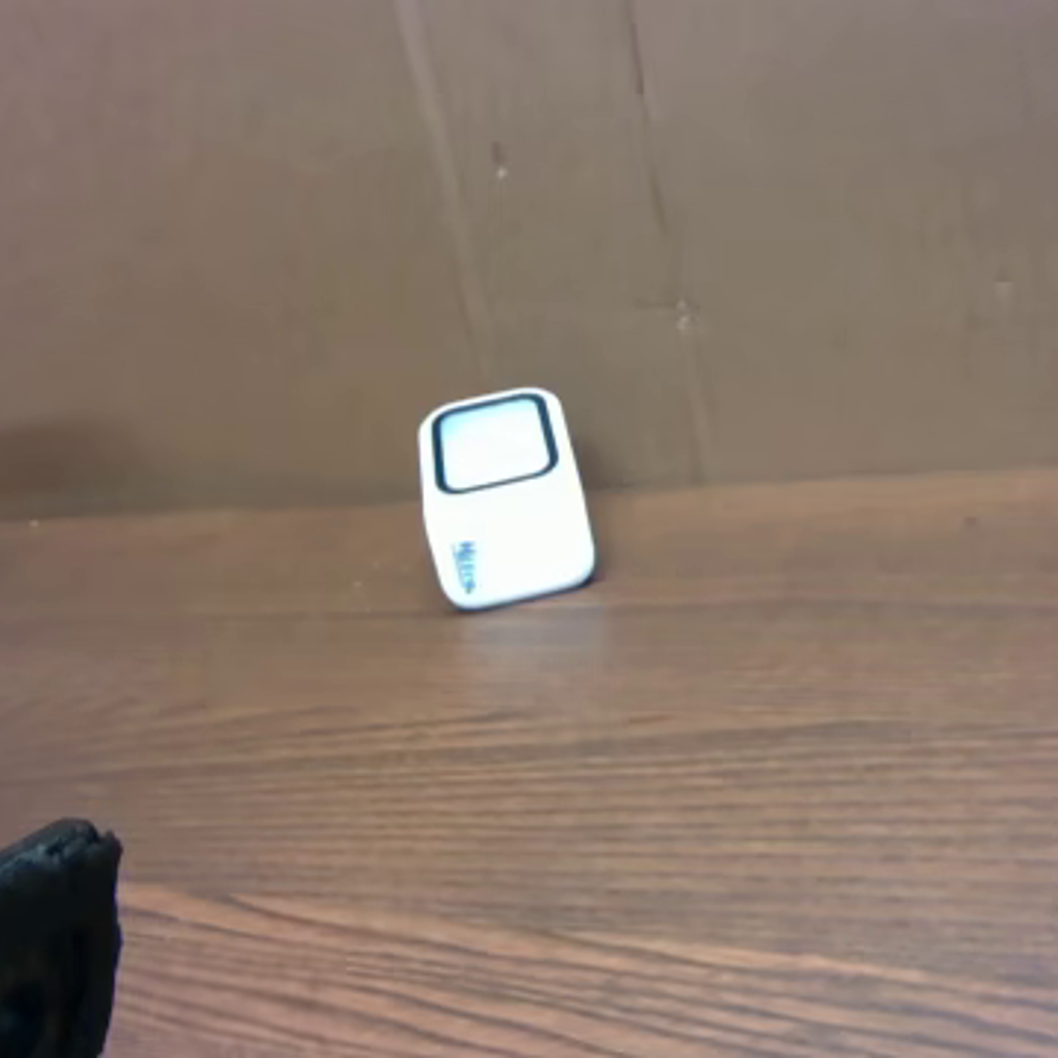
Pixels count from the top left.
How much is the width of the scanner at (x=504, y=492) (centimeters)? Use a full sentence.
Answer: To fit around the scanner at (x=504, y=492), the fingers should spread 9.0 centimeters.
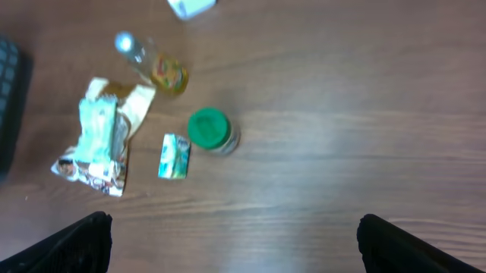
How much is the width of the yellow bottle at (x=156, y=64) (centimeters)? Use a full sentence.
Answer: To fit around the yellow bottle at (x=156, y=64), the fingers should spread 4.6 centimeters.
